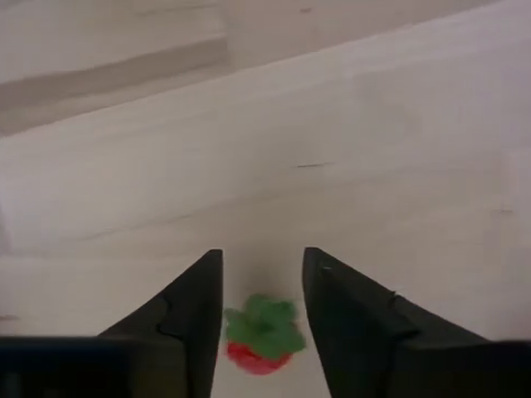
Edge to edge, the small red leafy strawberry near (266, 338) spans 2.5 centimeters.
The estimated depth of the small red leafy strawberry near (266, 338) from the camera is 12.2 centimeters.
